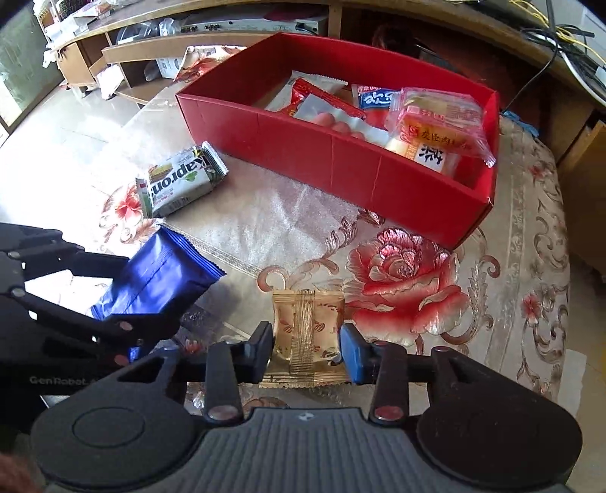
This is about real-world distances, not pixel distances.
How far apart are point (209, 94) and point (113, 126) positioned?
0.886m

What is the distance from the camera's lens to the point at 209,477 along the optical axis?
0.036 metres

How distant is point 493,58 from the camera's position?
29.1 cm

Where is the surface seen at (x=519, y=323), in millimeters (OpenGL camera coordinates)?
(176, -49, -180)

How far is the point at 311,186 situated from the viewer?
0.794 feet

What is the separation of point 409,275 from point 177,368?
0.176 m

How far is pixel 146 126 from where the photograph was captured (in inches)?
11.75

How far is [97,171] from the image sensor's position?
10.64 inches

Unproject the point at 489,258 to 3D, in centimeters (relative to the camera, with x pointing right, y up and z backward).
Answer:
(15.8, 0.5, -20.5)

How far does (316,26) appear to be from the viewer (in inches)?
12.40

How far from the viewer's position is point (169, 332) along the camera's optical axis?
0.506ft

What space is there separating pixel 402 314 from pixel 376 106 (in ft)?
0.683

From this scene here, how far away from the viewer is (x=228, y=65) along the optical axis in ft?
0.802

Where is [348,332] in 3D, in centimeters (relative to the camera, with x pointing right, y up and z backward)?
(1.8, -2.9, -11.7)

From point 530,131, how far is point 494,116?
0.632 ft

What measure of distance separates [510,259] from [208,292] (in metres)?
0.257

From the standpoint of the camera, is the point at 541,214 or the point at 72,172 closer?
the point at 541,214

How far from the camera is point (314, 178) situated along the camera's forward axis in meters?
0.227

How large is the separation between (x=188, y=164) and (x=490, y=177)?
253mm

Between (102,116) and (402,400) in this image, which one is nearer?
(402,400)

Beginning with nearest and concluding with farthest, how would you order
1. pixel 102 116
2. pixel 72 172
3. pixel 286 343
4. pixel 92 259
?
pixel 286 343 → pixel 92 259 → pixel 72 172 → pixel 102 116

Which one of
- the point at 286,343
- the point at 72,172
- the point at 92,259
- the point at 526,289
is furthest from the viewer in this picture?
the point at 72,172
